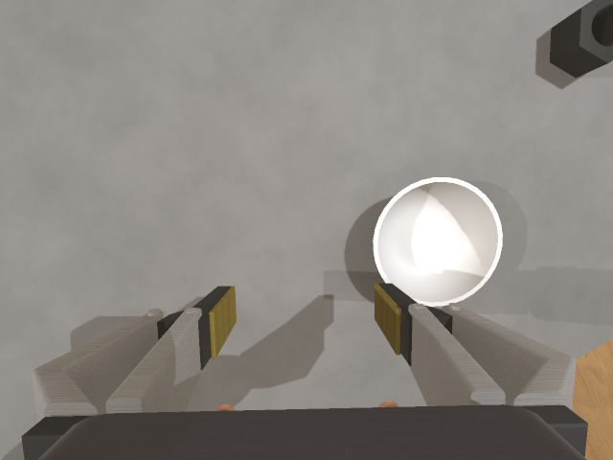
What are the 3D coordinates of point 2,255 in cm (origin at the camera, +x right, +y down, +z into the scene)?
(-21.9, 1.8, 19.3)

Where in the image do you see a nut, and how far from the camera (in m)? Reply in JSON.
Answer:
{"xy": [579, 41], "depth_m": 0.167}

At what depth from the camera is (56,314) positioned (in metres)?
0.198

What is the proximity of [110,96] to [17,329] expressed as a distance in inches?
7.25

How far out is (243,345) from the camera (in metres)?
0.204

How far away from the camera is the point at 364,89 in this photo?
0.186m

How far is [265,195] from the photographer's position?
0.193 m

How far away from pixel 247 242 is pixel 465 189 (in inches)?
5.96

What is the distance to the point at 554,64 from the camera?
187mm

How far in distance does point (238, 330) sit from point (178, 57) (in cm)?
19.7

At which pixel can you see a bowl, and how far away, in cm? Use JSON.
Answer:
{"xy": [438, 241], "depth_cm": 19.5}

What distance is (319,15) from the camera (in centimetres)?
18.0

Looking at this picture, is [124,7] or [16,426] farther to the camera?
[16,426]

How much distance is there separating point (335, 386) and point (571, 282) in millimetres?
198

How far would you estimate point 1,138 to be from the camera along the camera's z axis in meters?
0.184

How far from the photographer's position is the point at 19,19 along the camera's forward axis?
6.94 inches

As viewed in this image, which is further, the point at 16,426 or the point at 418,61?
the point at 16,426

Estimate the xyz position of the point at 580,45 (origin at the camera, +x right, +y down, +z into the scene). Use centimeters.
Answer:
(17.1, -11.5, 16.7)
